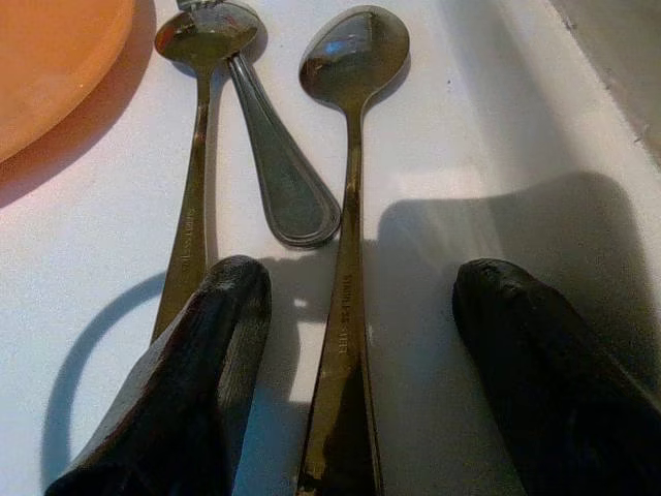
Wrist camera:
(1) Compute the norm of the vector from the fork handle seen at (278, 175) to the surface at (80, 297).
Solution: 6.4cm
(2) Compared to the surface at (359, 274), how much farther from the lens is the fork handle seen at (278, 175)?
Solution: 2.0cm
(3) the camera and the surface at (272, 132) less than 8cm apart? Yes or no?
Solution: no
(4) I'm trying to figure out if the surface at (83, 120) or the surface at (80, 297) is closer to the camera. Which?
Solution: the surface at (80, 297)
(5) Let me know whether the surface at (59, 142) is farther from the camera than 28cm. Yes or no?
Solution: no
